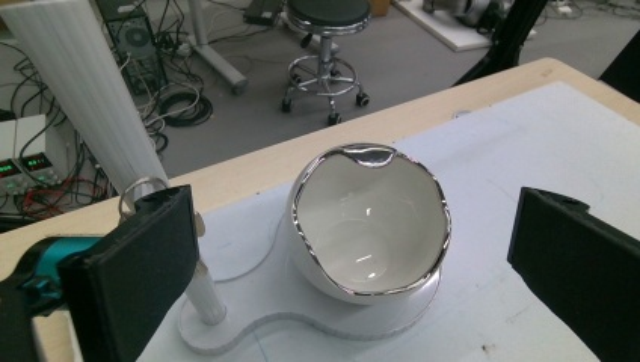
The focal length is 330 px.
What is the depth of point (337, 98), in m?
1.576
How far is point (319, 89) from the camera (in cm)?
149.6
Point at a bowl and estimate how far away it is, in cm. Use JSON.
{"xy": [370, 227], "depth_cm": 32.5}
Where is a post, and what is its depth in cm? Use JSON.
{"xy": [97, 128], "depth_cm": 10.8}
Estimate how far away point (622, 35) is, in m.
2.363
